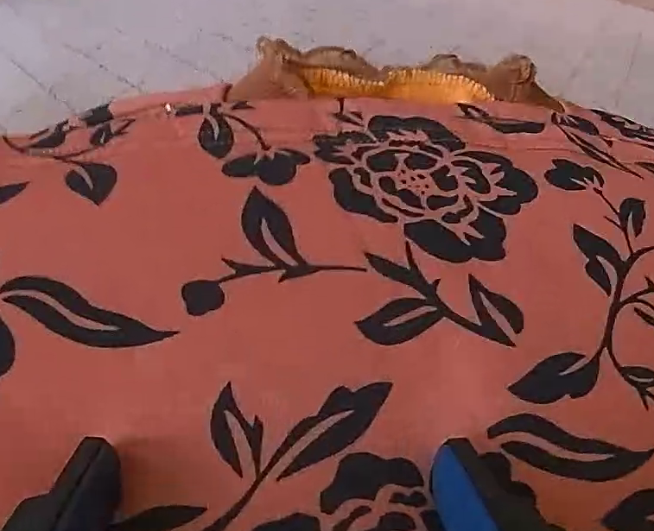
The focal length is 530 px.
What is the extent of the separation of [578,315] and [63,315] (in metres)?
0.15

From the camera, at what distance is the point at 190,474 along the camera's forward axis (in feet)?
0.35

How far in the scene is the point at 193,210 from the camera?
16.2 centimetres

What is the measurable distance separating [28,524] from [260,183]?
12.7cm

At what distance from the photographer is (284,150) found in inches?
7.37

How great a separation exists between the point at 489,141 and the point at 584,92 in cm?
14.8

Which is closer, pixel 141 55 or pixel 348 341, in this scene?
pixel 348 341

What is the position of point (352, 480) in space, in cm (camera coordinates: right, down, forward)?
(0.6, 4.6, 10.9)

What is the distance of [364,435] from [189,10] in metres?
0.31

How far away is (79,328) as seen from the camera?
128 mm

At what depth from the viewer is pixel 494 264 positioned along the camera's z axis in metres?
0.16

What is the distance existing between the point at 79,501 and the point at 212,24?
30.1cm

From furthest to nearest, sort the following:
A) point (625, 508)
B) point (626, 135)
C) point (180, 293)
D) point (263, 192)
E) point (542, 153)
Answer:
point (626, 135) → point (542, 153) → point (263, 192) → point (180, 293) → point (625, 508)

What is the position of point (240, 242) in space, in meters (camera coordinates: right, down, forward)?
(-0.025, -0.007, 0.155)

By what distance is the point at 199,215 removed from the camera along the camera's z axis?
160 mm

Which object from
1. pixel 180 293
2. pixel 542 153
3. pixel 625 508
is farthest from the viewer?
pixel 542 153

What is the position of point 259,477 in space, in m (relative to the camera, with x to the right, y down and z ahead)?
(-0.014, 0.046, 0.107)

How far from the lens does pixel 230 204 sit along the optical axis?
0.542 feet

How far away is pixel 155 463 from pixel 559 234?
0.491 ft

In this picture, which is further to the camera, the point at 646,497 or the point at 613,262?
the point at 613,262

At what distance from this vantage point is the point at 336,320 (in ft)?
0.46

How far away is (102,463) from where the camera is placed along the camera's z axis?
0.308 ft

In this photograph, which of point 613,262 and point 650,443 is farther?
point 613,262
